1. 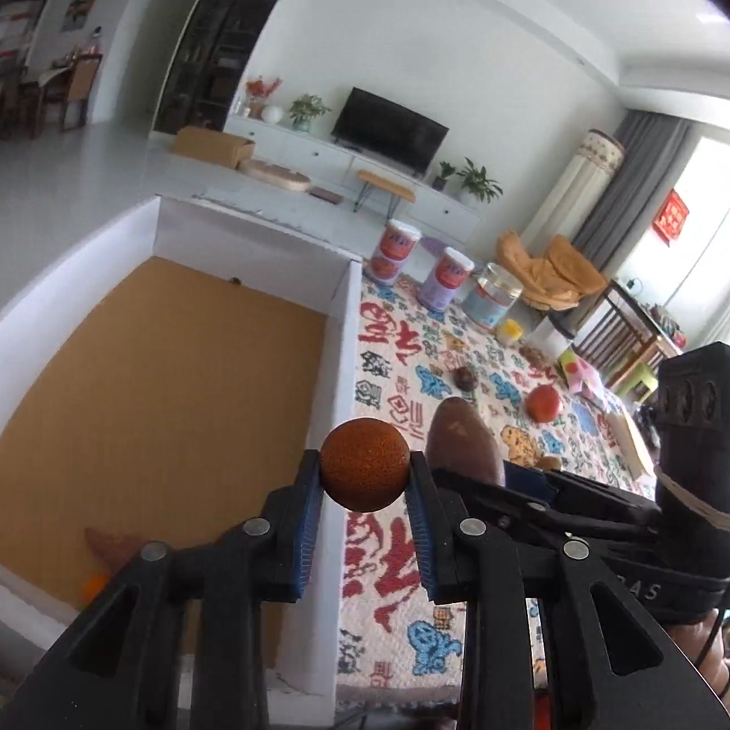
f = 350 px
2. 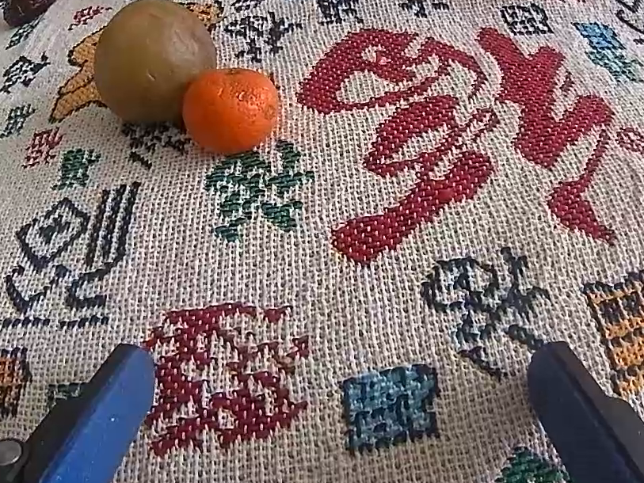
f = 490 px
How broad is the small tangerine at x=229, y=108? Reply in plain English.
0.033 meters or so.
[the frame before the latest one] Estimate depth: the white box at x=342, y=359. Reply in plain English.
It's roughly 0.300 meters from the lens.
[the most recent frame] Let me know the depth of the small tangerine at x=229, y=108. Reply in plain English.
Its depth is about 0.151 meters.
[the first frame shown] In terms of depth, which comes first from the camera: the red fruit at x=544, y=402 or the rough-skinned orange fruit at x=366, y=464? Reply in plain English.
The rough-skinned orange fruit, by the look of it.
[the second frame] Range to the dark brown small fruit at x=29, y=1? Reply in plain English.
It's roughly 0.256 meters from the lens.
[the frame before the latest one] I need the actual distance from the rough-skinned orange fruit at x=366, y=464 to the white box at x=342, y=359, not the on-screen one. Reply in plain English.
Best guess: 0.197 meters.
